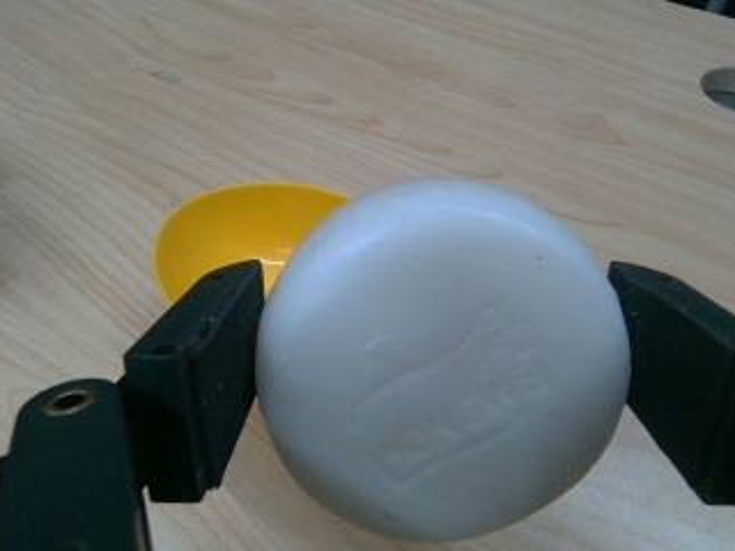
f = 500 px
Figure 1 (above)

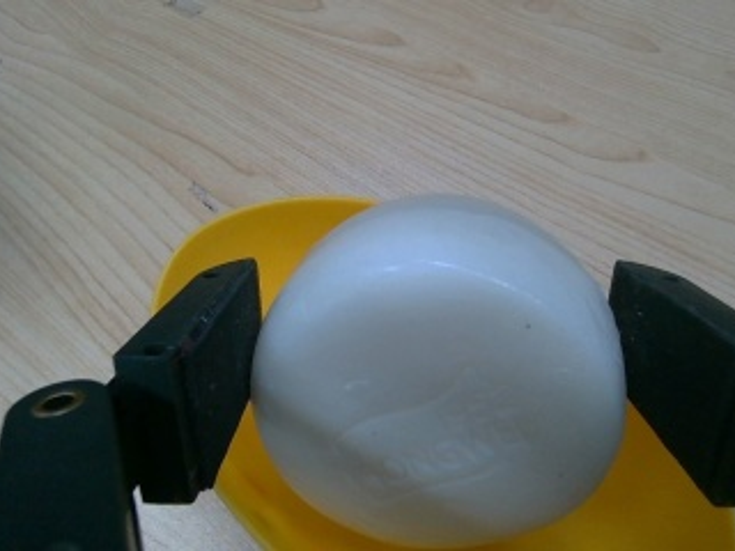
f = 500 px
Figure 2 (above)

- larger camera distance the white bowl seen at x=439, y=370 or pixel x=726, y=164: pixel x=726, y=164
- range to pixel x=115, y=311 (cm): 18.0
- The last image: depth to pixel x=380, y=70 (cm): 22.1
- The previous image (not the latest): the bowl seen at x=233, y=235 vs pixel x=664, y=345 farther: bowl seen at x=233, y=235
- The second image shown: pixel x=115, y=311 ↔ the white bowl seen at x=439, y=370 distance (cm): 14.5
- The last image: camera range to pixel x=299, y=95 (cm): 21.9
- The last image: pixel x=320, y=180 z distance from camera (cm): 19.6
